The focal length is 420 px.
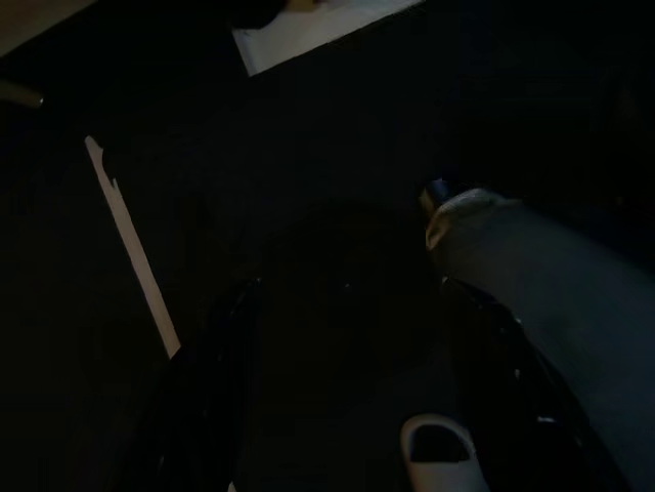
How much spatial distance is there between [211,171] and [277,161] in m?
0.111

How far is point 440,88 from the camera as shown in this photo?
1.930 feet

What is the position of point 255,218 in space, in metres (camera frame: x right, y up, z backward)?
(-0.120, 0.039, -0.657)

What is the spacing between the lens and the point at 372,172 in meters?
0.616

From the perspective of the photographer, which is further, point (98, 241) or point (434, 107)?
point (98, 241)

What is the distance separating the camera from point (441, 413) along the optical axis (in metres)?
0.632

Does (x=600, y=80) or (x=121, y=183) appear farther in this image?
(x=121, y=183)

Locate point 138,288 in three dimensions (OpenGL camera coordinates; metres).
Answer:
(-0.335, -0.078, -0.723)

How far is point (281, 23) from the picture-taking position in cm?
61.5

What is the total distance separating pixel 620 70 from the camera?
1.805 feet

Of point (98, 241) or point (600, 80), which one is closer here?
point (600, 80)

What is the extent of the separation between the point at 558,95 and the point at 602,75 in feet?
0.193

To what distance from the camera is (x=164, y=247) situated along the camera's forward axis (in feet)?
2.279

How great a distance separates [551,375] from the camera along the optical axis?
7.2cm

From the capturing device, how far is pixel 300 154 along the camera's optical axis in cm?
63.2

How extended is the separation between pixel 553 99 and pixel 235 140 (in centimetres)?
46.1

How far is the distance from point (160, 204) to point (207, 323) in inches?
25.78

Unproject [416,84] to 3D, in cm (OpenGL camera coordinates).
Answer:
(12.0, 22.7, -59.3)

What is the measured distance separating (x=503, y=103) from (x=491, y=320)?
0.576 meters

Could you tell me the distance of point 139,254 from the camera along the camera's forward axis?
708 mm

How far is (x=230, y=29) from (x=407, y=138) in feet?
1.037
